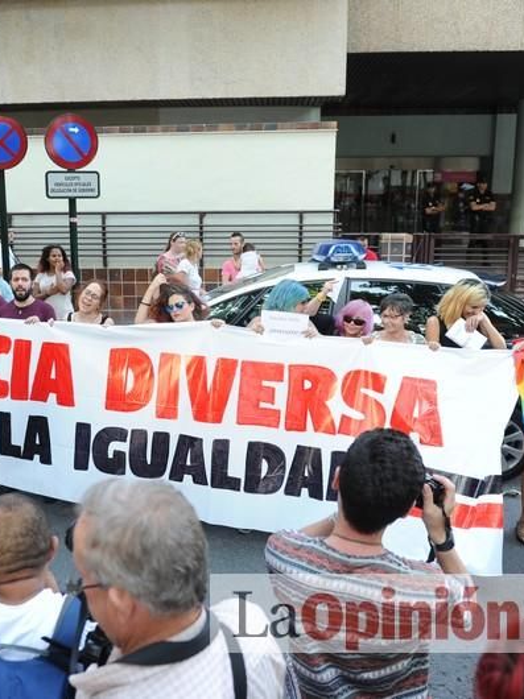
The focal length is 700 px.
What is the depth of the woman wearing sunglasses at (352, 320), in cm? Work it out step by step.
Opposite edges: (355, 299), (355, 337)
True span ≈ 27.0 cm
Span in the image = 337 − 299 = 38 px
Distance from the camera = focal length × true span / span in the image = 700 × 27.0 / 38 = 497.4 cm
